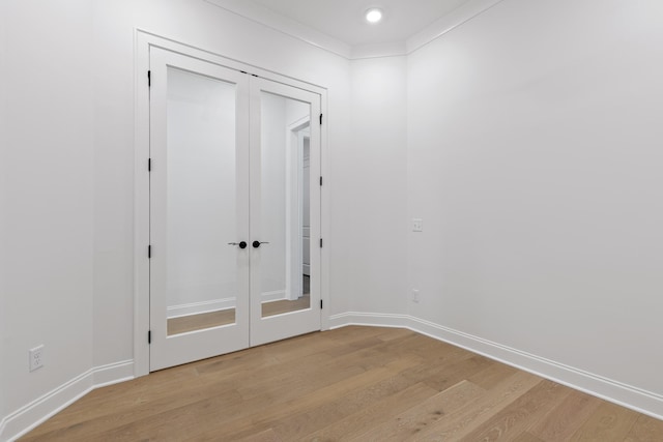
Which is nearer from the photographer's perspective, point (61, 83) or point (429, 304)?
point (61, 83)

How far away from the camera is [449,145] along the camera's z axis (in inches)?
122

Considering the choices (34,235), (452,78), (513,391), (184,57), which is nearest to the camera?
(34,235)

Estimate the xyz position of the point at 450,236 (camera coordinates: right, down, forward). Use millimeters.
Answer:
(1151, 151, 3096)

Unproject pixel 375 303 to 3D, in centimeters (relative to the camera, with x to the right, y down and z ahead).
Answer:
(49, 92, 355)

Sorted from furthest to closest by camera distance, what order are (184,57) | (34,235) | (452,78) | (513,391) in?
(452,78) > (184,57) > (513,391) > (34,235)

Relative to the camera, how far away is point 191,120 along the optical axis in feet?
8.71

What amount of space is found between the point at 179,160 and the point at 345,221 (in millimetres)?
1749

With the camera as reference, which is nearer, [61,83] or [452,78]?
[61,83]

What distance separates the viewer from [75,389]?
2074 mm

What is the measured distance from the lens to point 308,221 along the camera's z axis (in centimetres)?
331

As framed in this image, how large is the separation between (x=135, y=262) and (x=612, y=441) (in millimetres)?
3142

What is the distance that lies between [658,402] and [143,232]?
353cm

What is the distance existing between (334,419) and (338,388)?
0.35 meters

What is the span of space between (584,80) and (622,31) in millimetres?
308

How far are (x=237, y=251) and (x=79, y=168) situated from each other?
1271 millimetres

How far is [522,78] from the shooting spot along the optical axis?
99.9 inches

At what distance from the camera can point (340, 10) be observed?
9.75 ft

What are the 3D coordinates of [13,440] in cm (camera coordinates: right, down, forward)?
(-168, 116, 169)

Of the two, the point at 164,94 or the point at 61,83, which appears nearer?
the point at 61,83

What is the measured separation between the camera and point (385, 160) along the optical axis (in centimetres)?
352

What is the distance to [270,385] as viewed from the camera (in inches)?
88.6

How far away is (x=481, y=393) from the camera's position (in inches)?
84.4
